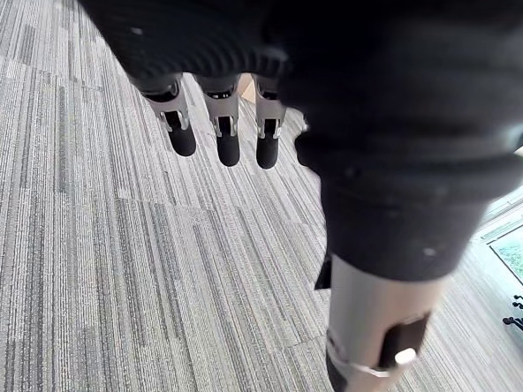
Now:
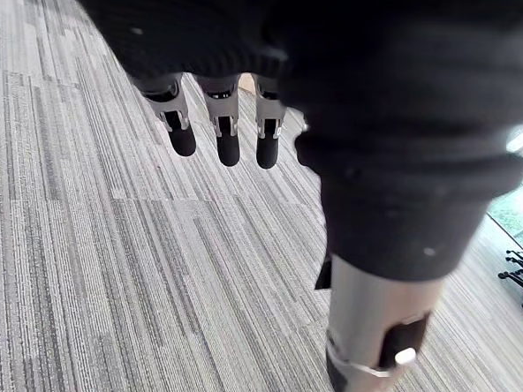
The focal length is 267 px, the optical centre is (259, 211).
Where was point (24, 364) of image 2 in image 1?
[7, 345]
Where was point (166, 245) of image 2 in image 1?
[162, 248]
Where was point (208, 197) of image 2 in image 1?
[211, 206]
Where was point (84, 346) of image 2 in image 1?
[67, 336]
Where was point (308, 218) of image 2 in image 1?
[308, 238]
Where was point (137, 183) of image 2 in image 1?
[143, 185]
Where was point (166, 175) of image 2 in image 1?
[172, 180]
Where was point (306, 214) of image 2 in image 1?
[306, 234]
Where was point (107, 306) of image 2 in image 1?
[95, 300]
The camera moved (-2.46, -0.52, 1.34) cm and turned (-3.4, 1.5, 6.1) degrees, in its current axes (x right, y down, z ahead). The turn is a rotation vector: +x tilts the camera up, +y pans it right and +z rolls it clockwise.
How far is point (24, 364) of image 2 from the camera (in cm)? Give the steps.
In image 1: (7, 345)
Lens distortion: small
Without the rotation = (7, 345) rotated by (3.4, -1.5, -6.1) degrees = (16, 355)
Parallax in y = 355 - 364 = -9 px, too small to triangulate
Depth: about 40.2 cm
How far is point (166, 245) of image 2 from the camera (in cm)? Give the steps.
In image 1: (162, 248)
Lens distortion: small
Without the rotation = (162, 248) rotated by (3.4, -1.5, -6.1) degrees = (158, 243)
Parallax in x = 158 - 166 = -8 px, too small to triangulate
Depth: about 68.7 cm
